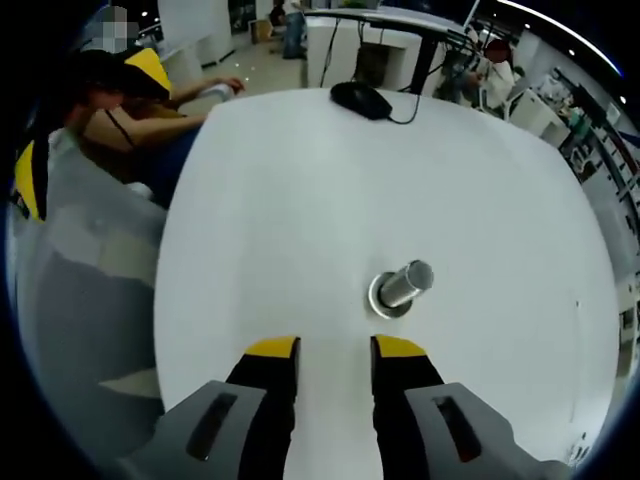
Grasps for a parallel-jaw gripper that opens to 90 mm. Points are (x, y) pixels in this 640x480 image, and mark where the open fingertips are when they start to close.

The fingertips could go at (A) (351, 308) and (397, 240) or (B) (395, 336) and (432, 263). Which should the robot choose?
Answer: B

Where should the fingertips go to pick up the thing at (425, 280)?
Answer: [[392, 332], [404, 248]]

